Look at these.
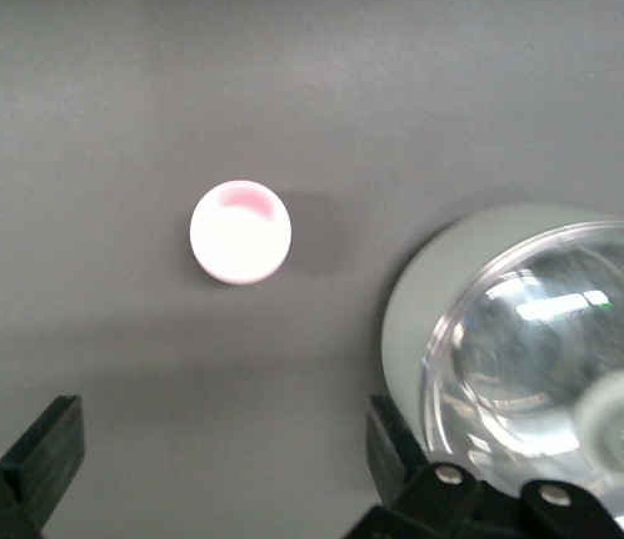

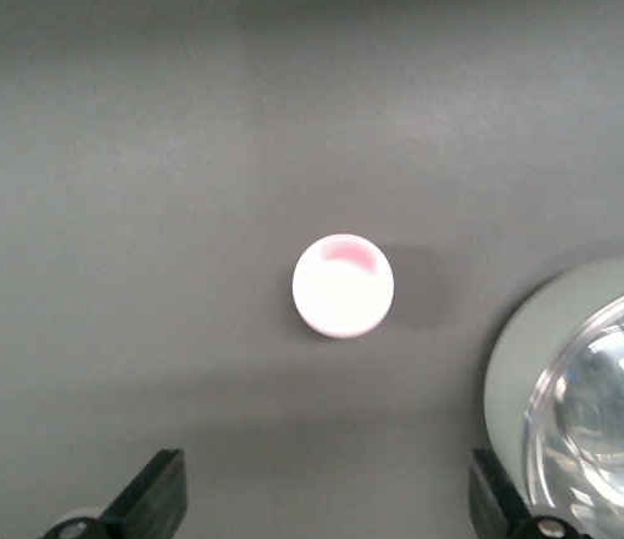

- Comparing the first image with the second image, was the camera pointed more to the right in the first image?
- Yes
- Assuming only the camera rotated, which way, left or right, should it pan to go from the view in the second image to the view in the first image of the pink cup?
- Right
